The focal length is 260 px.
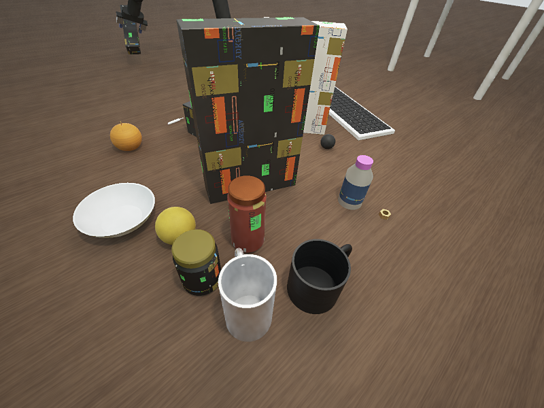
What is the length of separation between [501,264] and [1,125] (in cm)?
122.8

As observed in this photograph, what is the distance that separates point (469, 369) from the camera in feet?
1.154

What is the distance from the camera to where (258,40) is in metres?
0.364

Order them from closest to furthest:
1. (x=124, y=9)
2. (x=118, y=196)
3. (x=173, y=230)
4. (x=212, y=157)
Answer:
(x=173, y=230)
(x=212, y=157)
(x=118, y=196)
(x=124, y=9)

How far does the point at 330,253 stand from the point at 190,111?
0.512 m

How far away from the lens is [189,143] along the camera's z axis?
0.699 metres

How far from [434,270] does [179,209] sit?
45.7 centimetres

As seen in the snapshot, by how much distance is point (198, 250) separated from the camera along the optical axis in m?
0.351

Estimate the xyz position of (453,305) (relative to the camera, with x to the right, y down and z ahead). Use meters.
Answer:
(0.290, 0.162, 0.415)

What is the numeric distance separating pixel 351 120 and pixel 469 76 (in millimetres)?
851

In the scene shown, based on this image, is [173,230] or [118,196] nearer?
[173,230]

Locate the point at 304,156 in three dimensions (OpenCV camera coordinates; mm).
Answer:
(85, -126, 685)

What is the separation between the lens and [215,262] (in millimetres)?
367

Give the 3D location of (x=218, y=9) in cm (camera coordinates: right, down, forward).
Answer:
(-16.6, -60.4, 80.6)

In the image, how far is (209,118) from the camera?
1.361 ft

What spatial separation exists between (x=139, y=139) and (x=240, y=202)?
42.0 cm

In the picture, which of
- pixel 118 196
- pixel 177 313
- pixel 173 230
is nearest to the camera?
pixel 177 313

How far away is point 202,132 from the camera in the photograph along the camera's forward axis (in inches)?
16.83

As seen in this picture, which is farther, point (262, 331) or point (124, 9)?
point (124, 9)

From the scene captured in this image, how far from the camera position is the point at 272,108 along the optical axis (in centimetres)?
44.3

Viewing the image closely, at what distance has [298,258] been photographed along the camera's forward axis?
1.345 feet

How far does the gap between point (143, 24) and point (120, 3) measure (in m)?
1.440
